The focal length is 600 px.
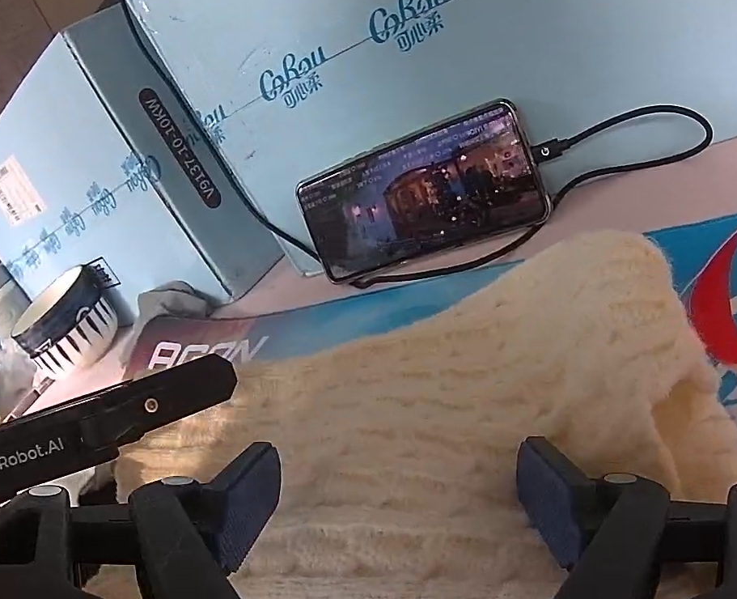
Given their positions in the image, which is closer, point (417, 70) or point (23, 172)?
point (417, 70)

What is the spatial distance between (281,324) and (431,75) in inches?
7.63

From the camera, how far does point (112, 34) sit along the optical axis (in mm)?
420

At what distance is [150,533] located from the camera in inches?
2.89

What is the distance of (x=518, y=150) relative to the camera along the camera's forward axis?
1.092 ft

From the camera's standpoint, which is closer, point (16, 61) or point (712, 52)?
point (712, 52)

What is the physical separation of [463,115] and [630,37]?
11.0 centimetres

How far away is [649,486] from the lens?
91 mm

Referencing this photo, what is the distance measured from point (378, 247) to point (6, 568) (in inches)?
13.47

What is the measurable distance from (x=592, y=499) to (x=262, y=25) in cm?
35.5

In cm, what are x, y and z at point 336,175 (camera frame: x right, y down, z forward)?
(-2.2, -8.2, 39.2)

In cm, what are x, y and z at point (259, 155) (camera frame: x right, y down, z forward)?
(-7.6, -10.0, 41.0)

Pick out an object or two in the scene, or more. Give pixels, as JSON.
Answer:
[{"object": "cream knit sweater", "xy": [456, 386]}]

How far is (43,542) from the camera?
67 millimetres

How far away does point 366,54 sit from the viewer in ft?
1.145

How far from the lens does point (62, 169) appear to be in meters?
0.527

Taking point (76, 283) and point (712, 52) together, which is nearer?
point (712, 52)

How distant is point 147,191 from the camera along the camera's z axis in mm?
470
